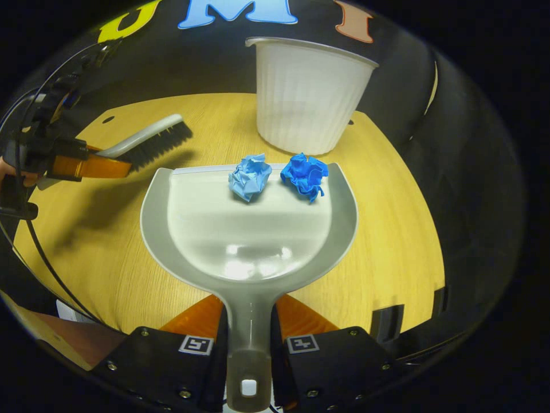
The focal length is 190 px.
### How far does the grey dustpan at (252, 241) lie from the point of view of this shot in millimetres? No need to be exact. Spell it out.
One hundred seventy-three millimetres.

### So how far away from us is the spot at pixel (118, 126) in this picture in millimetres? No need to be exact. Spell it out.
Three hundred fifteen millimetres.

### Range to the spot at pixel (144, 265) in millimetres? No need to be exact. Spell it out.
One hundred sixty-three millimetres.

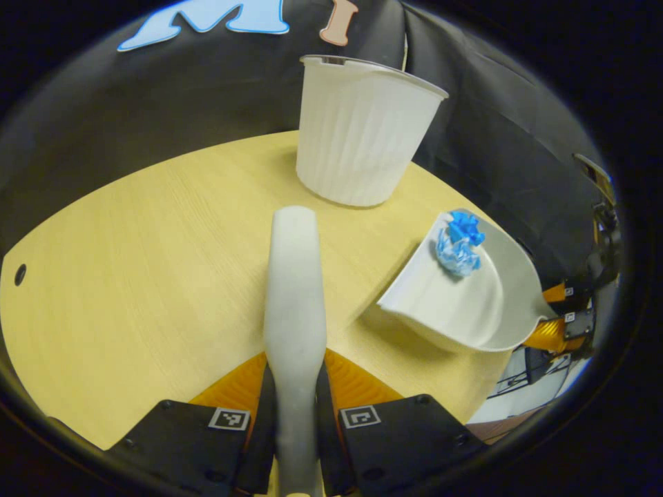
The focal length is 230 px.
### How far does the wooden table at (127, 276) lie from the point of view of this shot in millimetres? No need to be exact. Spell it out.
One hundred seventy-nine millimetres.

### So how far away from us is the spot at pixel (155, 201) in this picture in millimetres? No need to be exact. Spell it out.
Two hundred sixty-two millimetres.

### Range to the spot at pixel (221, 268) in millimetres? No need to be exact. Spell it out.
Two hundred twenty-six millimetres.

